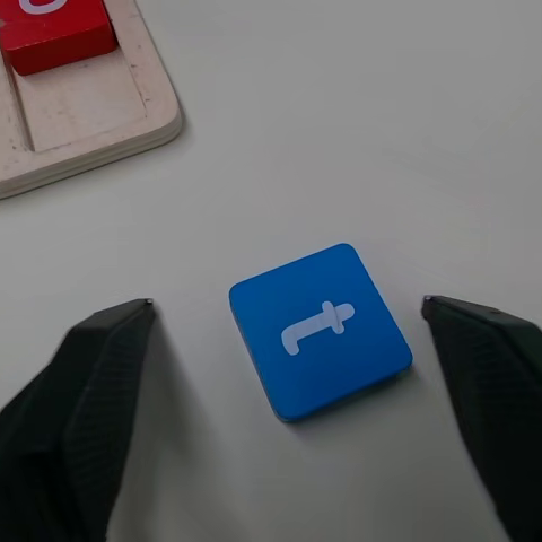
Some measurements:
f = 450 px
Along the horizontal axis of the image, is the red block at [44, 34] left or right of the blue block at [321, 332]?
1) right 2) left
2
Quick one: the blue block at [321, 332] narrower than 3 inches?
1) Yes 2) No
1
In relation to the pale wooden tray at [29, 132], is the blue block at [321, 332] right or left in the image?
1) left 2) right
2
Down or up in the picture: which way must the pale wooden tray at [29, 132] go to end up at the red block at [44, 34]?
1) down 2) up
2
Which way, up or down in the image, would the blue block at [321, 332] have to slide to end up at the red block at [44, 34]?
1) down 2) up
2
